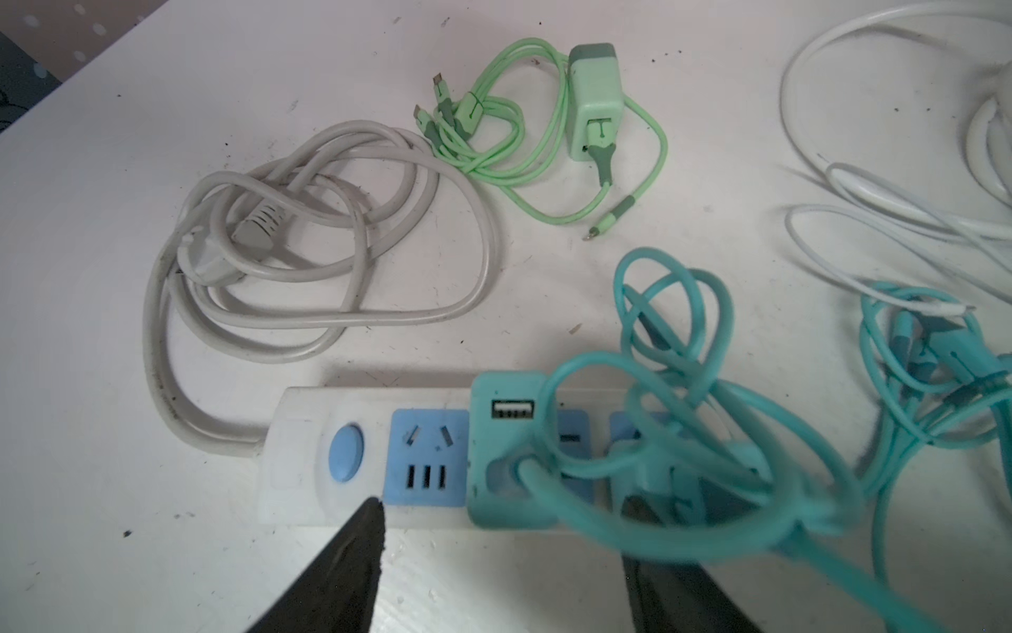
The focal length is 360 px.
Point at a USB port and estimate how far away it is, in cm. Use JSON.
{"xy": [518, 410], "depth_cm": 10.3}
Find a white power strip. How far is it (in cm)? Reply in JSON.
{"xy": [303, 497], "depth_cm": 13.9}
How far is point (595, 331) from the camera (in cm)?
18.7
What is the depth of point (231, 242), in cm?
18.9
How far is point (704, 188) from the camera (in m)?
0.215
